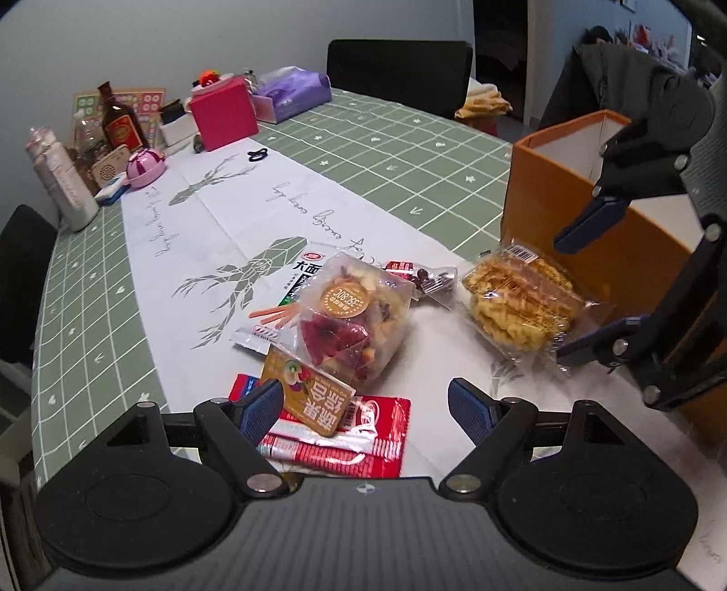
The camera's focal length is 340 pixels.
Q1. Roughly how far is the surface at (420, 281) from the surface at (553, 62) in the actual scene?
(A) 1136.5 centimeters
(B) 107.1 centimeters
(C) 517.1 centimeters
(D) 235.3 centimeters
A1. D

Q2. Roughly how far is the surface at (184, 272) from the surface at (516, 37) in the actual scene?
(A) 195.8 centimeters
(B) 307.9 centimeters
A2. B

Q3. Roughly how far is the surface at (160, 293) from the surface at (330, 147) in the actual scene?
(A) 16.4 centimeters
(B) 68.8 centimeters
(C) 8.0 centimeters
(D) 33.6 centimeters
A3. D

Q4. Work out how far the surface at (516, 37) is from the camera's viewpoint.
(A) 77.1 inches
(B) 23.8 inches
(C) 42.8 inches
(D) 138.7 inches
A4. A

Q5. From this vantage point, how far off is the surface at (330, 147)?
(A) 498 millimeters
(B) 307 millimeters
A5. A

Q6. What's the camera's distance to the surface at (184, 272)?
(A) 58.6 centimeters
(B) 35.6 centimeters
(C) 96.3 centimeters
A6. B

